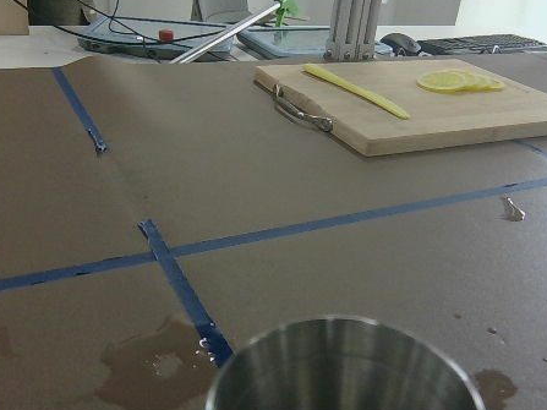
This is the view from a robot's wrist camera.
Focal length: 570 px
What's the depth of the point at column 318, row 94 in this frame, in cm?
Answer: 59
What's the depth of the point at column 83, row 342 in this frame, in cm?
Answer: 27
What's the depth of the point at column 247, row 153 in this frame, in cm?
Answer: 49
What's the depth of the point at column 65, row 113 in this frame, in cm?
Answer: 53
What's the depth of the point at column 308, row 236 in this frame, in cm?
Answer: 38
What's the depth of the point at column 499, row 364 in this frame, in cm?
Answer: 29
